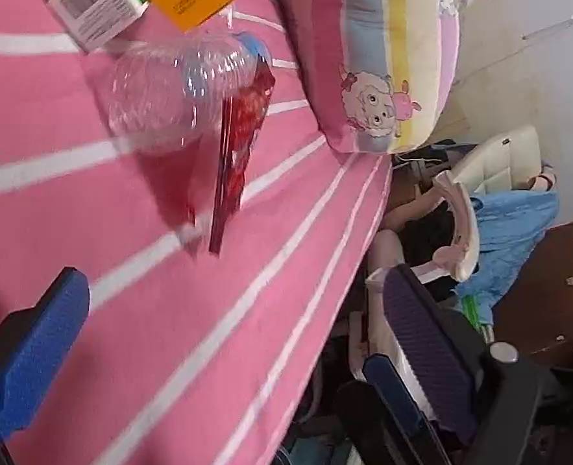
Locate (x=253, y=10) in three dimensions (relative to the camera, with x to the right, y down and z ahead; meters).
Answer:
(-0.041, -0.310, 0.499)

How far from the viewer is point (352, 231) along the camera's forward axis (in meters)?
0.612

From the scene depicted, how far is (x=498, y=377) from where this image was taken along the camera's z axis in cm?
7.4

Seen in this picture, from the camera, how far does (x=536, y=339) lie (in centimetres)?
118.2

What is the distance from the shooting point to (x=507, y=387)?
69 mm

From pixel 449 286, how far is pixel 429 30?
0.818m

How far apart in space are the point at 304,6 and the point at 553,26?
5.087ft

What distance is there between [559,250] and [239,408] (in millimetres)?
1818

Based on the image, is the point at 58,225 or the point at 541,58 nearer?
the point at 58,225

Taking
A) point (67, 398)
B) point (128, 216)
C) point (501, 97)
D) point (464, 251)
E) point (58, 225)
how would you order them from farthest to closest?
point (501, 97) > point (464, 251) > point (128, 216) > point (58, 225) > point (67, 398)

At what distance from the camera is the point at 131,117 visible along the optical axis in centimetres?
21.6

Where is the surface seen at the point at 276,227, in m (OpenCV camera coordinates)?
(-0.010, -0.004, 0.372)

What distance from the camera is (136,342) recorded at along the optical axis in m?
0.187

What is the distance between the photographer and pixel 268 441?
11.56 inches

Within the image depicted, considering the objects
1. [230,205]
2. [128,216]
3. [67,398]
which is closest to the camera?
[67,398]

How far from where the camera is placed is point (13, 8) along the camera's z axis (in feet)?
0.478

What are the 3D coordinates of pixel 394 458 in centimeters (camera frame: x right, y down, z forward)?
(4.1, 8.4, 12.6)

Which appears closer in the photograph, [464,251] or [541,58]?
[464,251]

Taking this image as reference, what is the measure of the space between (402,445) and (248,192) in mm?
258

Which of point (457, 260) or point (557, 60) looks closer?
point (457, 260)

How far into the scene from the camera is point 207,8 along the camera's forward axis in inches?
7.48

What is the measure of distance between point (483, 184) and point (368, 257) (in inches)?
20.58

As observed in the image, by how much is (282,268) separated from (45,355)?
0.920ft
